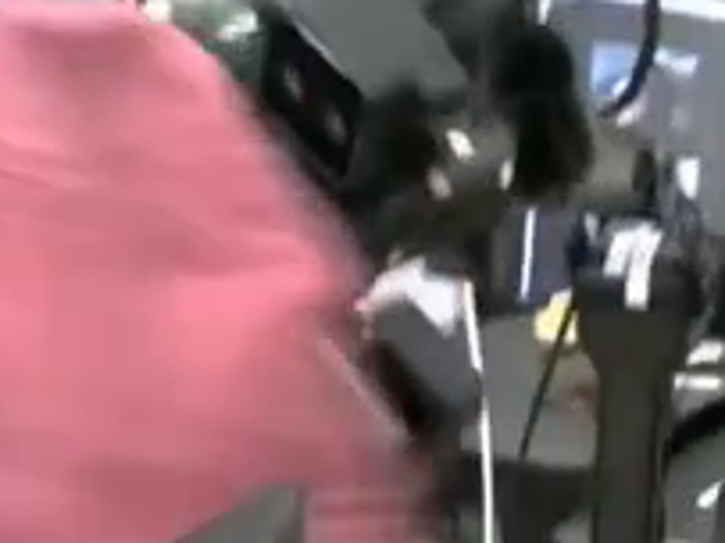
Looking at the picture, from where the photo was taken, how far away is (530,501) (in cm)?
122.6

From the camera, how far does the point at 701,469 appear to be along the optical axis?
1.328 meters

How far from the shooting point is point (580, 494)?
1.216m

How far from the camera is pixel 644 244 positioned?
2.119 ft

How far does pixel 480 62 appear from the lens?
0.390 metres

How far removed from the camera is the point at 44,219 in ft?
0.599

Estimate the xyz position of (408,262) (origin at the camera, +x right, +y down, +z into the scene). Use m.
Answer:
(0.015, -0.002, 0.354)

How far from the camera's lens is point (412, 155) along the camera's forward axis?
13.21 inches

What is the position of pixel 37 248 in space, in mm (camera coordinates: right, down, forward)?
(-50, -3, 181)

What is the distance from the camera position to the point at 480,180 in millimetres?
331

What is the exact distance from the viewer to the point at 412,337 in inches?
13.90
